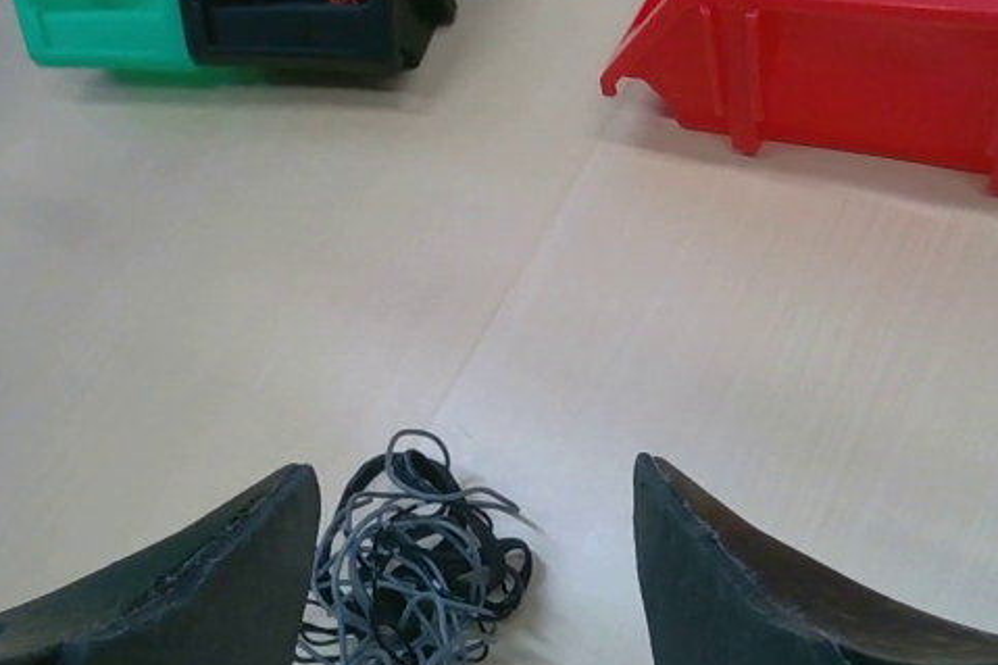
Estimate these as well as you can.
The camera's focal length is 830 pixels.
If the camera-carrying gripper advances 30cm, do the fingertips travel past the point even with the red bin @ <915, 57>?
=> yes
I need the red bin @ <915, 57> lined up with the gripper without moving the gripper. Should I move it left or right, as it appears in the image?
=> left
